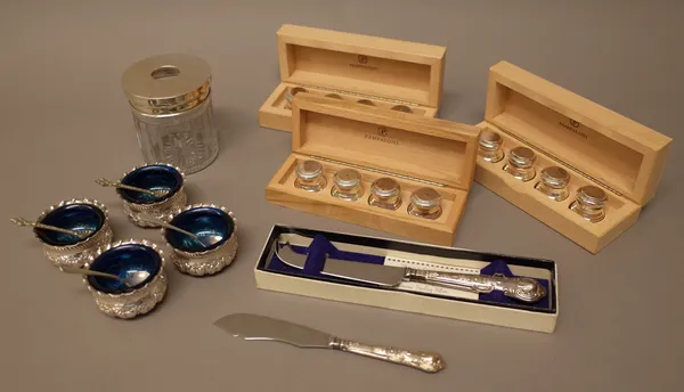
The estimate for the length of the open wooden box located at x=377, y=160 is 16 cm.
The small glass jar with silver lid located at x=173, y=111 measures 7 cm across.
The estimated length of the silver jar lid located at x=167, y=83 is 8 cm.
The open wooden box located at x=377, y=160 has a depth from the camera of 94 cm.
